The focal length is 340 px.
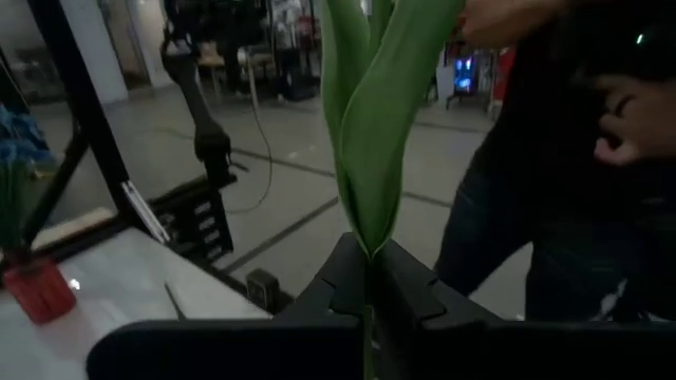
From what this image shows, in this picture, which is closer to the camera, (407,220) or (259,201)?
(407,220)

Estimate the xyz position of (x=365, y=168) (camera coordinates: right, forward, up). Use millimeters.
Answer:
(7, 94, 7)

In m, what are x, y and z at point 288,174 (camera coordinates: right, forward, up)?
(-0.470, 3.129, 0.170)

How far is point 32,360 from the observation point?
1.517 feet

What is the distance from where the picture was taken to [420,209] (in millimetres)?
2387

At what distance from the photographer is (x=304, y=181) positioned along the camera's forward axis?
9.701ft

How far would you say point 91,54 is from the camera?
16.147ft

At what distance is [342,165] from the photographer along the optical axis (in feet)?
0.315

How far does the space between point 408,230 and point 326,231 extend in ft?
1.708

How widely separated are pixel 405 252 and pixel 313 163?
320.7 centimetres

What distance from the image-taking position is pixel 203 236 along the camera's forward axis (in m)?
0.896

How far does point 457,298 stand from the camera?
6.6 cm

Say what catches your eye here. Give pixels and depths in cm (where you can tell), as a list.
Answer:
- person [571, 158]
- green-leaved flower stem [369, 116]: 9.0 cm
- long green leaves [363, 228]: 9.7 cm

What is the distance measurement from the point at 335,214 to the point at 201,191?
1578 mm

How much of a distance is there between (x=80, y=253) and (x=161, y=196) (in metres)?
0.219

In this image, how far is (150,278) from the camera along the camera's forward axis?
0.602m

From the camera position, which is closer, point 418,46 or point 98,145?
point 418,46

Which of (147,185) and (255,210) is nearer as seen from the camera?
(255,210)
